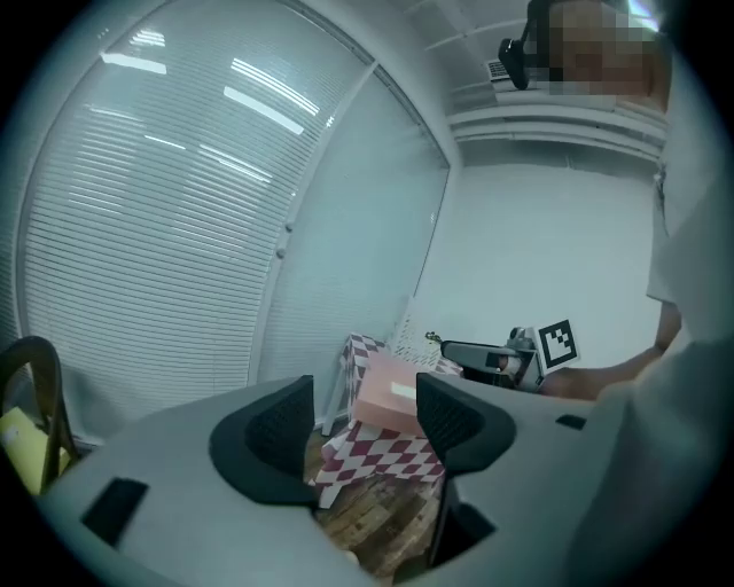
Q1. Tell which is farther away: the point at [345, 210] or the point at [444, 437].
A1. The point at [345, 210].

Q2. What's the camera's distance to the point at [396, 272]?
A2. 1149 millimeters.

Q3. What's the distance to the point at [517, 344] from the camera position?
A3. 201 millimeters.

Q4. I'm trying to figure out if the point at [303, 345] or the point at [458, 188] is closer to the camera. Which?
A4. The point at [303, 345].

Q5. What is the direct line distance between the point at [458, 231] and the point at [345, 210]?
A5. 1184 millimeters.

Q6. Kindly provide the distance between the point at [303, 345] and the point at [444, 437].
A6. 831 millimeters.

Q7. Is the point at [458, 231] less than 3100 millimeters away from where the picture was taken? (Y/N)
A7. Y.

